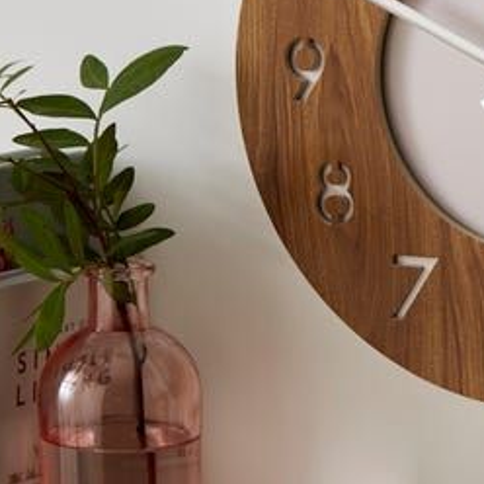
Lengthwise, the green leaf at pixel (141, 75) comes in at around 4 centimeters.
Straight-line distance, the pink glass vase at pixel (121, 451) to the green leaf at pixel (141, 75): 16 centimeters.
